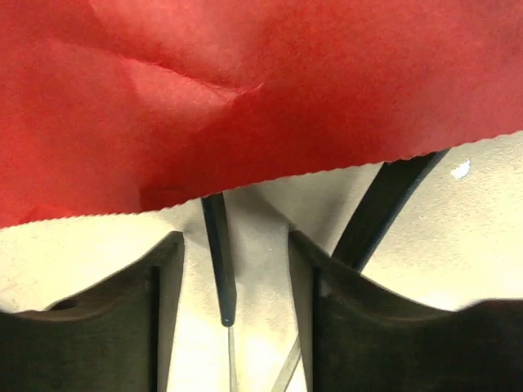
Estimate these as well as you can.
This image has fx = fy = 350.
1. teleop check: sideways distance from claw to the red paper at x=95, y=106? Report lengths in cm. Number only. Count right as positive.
-2.8
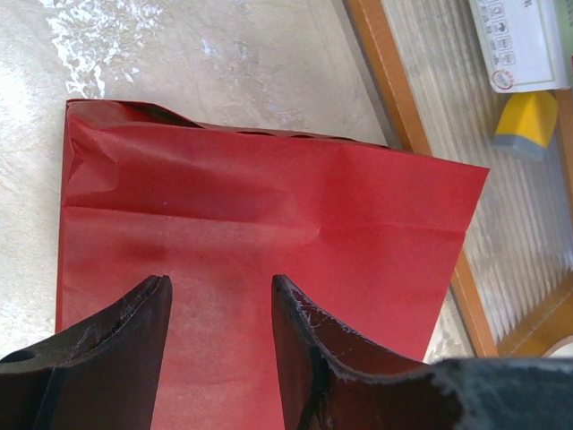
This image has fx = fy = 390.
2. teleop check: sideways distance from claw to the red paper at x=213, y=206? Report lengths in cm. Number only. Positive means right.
-0.5
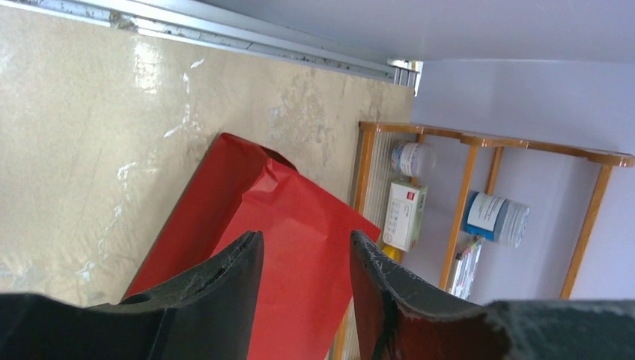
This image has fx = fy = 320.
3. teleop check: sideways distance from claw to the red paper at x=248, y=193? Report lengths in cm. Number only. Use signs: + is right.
-5.3
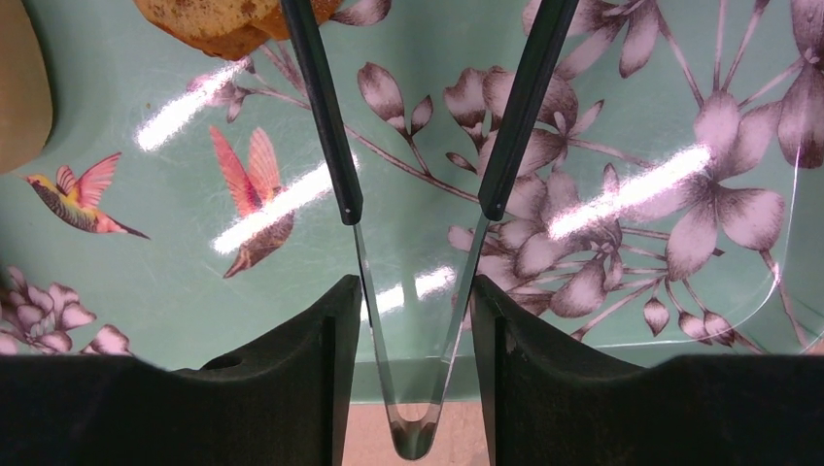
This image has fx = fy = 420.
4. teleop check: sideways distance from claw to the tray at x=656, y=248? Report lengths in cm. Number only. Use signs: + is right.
9.1
